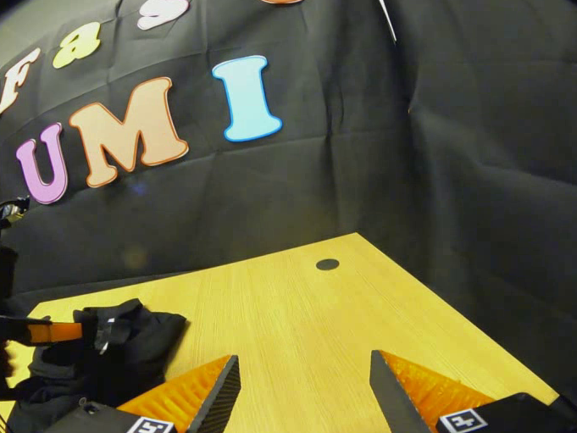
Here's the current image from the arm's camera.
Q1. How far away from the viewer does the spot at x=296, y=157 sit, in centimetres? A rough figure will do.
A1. 80

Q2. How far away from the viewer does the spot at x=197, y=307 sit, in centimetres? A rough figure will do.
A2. 53

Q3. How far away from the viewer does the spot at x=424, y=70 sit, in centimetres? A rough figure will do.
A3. 73

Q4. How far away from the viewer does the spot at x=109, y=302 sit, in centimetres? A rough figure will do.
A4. 61

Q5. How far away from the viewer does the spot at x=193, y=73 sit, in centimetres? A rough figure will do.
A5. 72

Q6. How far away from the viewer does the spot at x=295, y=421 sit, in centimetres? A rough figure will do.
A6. 22

